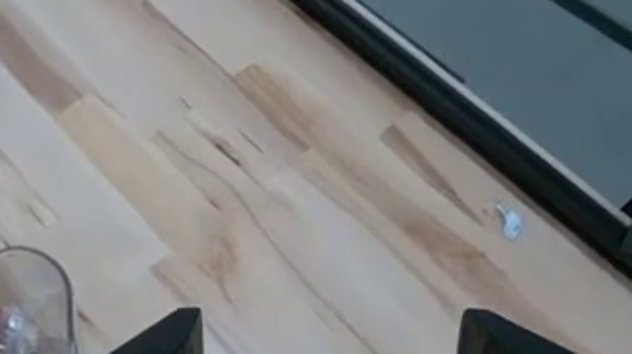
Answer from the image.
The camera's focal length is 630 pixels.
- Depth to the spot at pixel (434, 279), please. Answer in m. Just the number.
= 0.434
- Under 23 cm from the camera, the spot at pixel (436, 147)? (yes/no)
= no
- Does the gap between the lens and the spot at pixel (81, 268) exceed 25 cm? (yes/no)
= yes
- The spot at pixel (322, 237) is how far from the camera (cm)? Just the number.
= 44.1
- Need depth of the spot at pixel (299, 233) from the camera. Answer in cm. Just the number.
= 44.1
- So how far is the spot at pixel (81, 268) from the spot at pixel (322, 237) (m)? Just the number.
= 0.165
